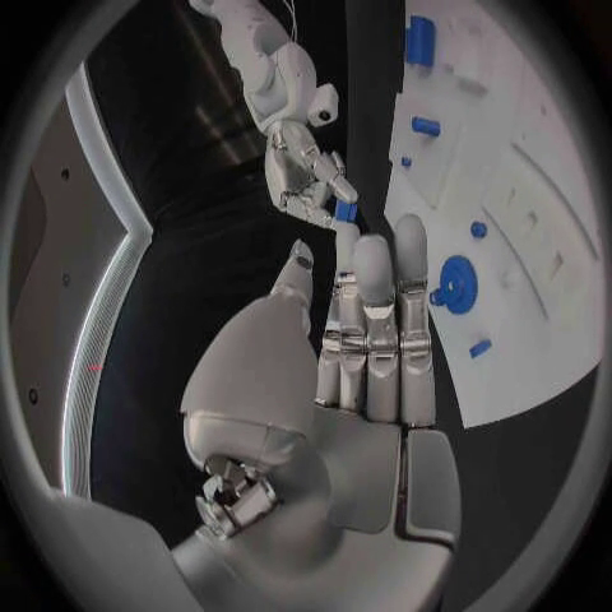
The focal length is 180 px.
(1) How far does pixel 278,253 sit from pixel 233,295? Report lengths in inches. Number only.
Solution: 11.6
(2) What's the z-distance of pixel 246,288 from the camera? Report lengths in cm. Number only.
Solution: 81.7
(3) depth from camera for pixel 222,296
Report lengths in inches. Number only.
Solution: 31.7
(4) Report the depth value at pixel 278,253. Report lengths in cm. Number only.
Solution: 91.7
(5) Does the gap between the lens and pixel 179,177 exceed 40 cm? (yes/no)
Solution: yes
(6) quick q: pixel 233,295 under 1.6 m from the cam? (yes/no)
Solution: yes
